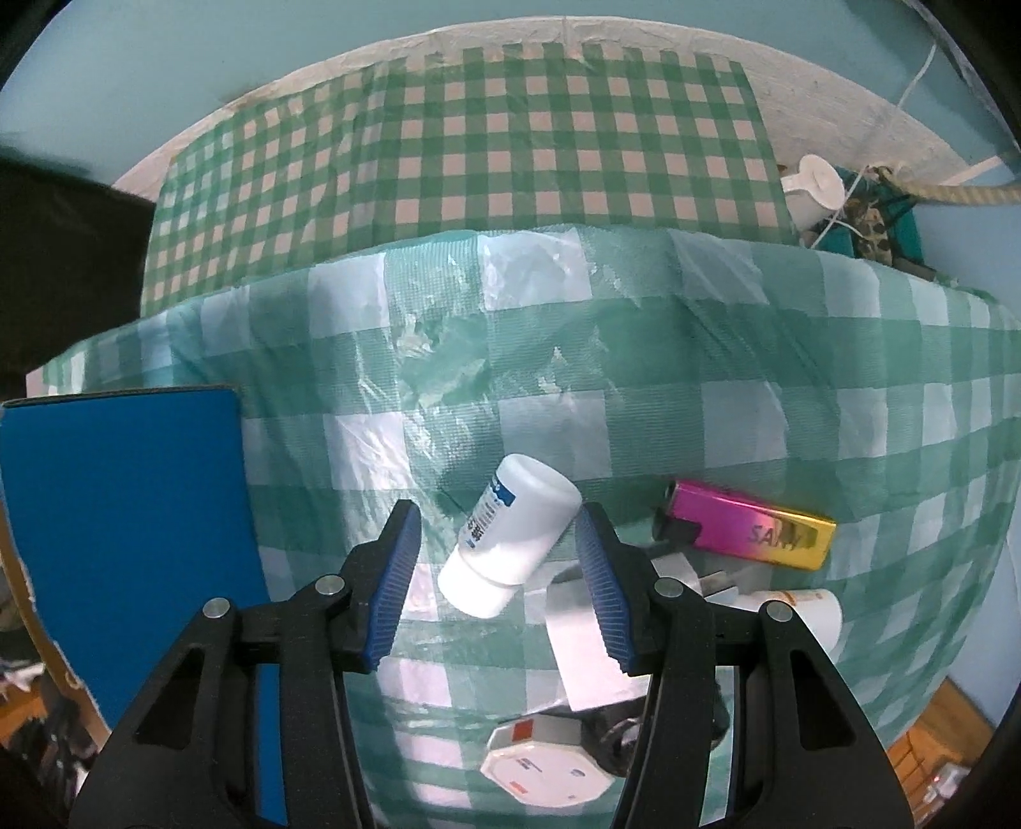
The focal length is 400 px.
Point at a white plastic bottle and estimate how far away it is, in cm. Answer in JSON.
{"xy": [508, 536], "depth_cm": 10.9}
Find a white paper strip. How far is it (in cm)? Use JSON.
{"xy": [584, 645], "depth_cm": 10.7}
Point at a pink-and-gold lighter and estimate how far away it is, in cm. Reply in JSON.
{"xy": [747, 523], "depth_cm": 11.2}
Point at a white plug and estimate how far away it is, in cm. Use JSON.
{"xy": [677, 568], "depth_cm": 11.2}
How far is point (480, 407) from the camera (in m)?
0.133
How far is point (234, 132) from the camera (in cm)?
49.2
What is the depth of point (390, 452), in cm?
13.9
